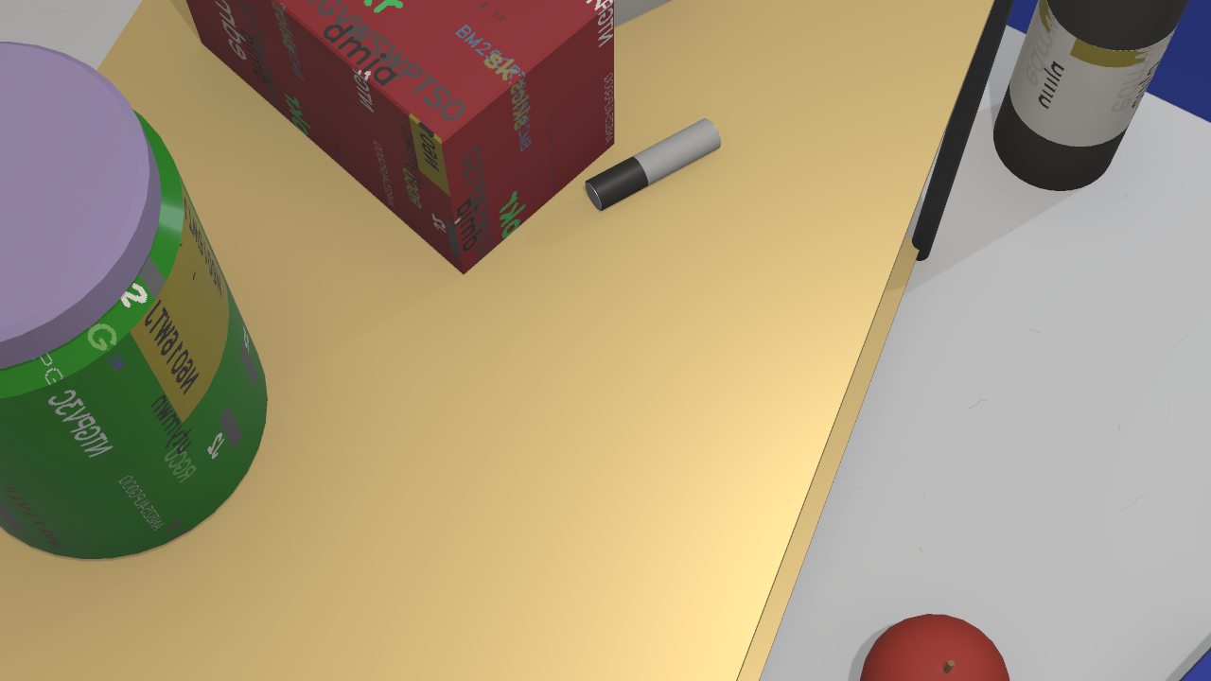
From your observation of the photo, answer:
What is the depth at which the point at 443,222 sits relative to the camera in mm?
492

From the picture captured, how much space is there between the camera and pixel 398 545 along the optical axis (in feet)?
1.555

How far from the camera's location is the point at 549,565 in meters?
0.471

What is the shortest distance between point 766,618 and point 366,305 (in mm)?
288

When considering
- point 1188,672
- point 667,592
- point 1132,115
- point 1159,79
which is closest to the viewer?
point 667,592

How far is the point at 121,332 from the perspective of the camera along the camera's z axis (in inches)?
14.93

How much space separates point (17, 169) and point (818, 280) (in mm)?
239

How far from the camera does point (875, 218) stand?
52.0 cm

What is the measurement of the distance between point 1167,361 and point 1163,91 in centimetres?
102.3

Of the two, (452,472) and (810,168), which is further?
(810,168)

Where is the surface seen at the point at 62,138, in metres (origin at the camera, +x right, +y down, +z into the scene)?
(-0.122, -0.045, 0.380)

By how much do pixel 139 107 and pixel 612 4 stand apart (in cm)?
16.9

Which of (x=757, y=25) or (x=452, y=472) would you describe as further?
(x=757, y=25)

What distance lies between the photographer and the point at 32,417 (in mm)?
384

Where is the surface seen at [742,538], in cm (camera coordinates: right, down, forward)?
(3.8, 5.6, 47.4)

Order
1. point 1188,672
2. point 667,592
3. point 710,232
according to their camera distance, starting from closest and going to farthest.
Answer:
point 667,592, point 710,232, point 1188,672

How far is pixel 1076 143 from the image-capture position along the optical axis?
0.791 metres

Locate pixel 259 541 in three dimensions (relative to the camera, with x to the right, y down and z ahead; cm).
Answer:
(-9.7, 5.7, 47.5)

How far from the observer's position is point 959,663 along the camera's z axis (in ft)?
2.189

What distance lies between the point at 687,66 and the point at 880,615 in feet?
0.968

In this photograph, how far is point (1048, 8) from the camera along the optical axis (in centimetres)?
73.7

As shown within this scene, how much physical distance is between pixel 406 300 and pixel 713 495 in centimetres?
11.1
